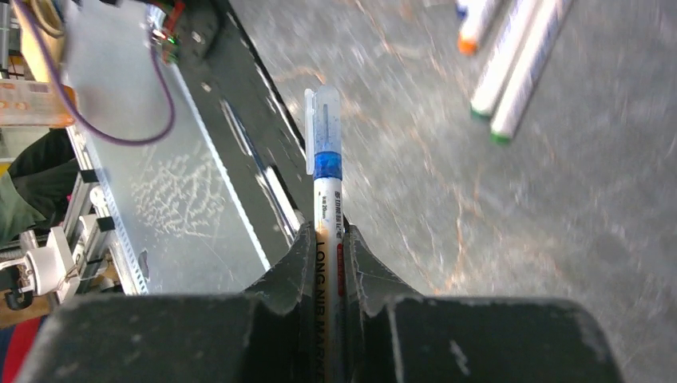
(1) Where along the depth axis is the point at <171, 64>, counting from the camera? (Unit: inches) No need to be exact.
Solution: 17 in
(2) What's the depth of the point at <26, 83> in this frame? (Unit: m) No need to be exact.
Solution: 0.62 m
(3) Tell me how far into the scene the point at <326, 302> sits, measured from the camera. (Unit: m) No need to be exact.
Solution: 0.10 m
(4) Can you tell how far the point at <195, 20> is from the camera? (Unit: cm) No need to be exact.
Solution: 38 cm
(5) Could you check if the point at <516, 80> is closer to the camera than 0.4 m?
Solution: Yes
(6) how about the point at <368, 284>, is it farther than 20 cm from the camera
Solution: No
